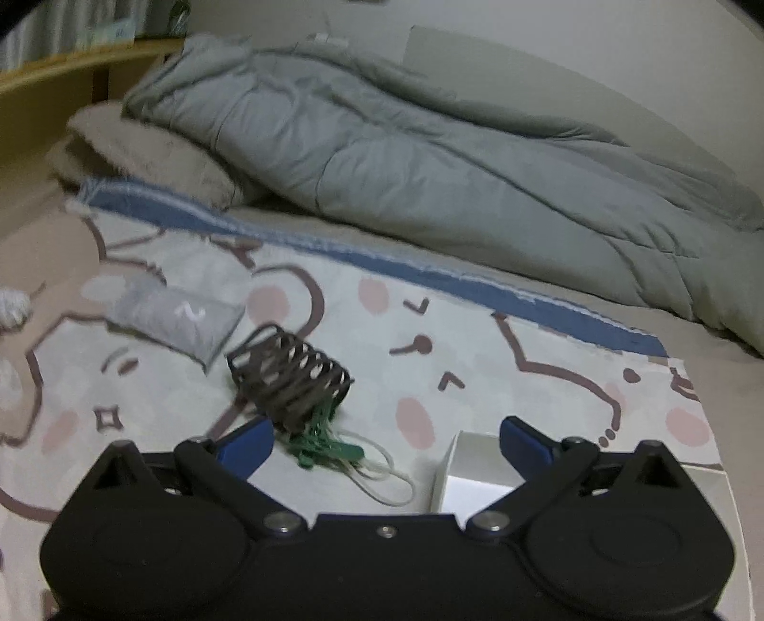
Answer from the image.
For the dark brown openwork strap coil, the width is fifty-seven millimetres.
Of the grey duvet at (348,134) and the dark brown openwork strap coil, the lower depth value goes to the dark brown openwork strap coil.
